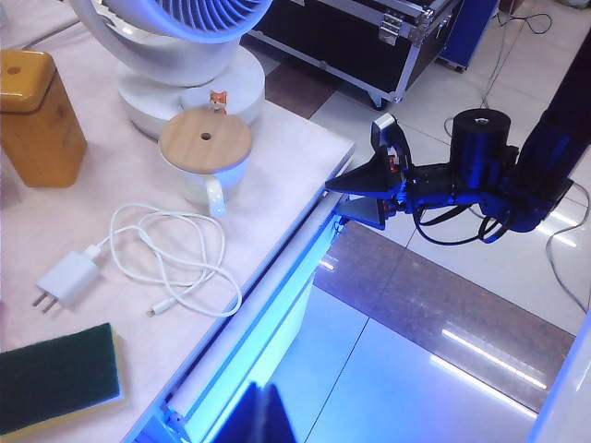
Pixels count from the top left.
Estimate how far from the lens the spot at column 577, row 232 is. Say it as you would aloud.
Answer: One hundred fifty-nine centimetres.
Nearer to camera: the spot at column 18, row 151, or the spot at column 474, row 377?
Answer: The spot at column 18, row 151.
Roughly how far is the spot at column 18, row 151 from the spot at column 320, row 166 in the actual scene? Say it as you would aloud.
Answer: Thirty-six centimetres.
